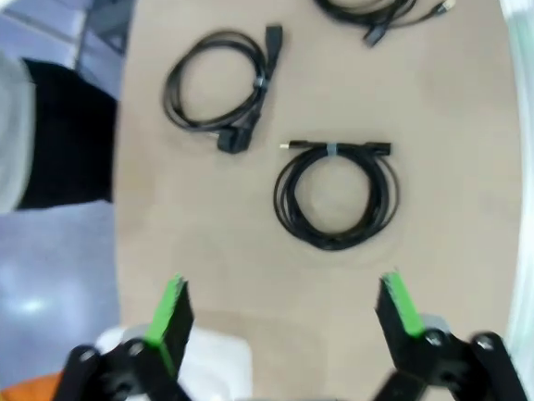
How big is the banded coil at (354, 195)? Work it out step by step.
Real size: about 16.0 cm
Endpoints: (273, 194), (398, 197)
Apparent size = sqrt((398 - 273)^2 + (197 - 194)^2) = 125 px
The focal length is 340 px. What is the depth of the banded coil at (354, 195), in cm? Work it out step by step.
Distance = focal length * real size / apparent size = 340 * 16.0 / 125 = 43.5 cm
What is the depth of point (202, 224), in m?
0.460
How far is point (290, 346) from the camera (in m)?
0.436
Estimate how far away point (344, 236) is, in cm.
40.7
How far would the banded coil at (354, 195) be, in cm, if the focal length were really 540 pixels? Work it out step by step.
Distance = focal length * real size / apparent size = 540 * 16.0 / 125 = 69.1 cm
